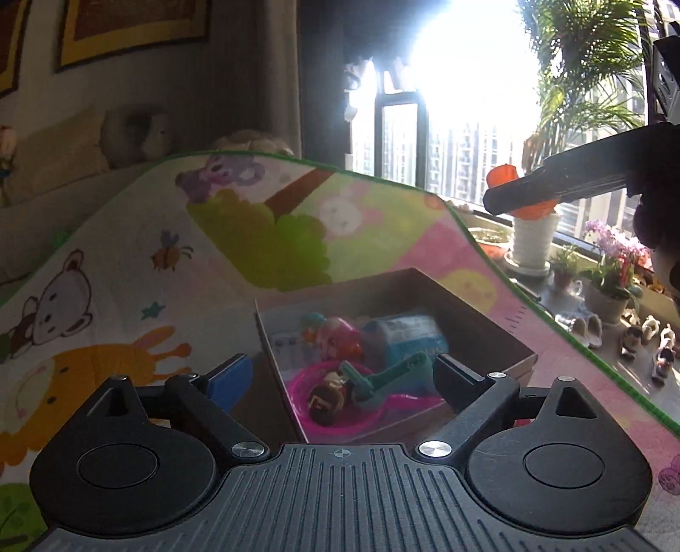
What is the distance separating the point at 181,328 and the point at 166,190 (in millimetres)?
291

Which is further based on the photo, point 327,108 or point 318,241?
point 327,108

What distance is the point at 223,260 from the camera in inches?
18.86

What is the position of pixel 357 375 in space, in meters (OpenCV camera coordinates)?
(0.012, 0.074, 0.239)

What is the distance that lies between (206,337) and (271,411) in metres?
0.155

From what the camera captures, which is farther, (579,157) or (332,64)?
(332,64)

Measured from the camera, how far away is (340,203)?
1.722 ft

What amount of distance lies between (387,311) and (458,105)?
2.374m

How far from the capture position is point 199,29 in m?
0.918

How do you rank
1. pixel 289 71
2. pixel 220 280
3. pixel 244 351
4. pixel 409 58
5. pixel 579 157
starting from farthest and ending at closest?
pixel 409 58
pixel 289 71
pixel 220 280
pixel 244 351
pixel 579 157

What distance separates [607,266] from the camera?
1182 millimetres

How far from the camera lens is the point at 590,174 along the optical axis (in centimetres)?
11.2

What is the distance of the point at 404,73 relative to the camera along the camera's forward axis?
1.867m

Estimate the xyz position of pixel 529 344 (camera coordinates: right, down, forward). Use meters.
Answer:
(0.223, 0.076, 0.327)

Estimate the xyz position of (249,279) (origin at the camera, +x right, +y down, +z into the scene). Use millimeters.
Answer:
(-140, -2, 471)

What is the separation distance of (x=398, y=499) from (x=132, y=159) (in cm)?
126.3

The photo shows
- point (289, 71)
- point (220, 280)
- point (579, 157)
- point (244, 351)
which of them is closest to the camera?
point (579, 157)

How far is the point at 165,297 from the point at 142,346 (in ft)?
0.414

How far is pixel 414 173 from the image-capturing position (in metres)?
2.863

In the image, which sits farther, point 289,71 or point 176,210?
point 289,71

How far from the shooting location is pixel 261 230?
0.494 meters

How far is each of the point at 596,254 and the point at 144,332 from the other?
6.394 feet

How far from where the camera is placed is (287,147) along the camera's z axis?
0.755 m
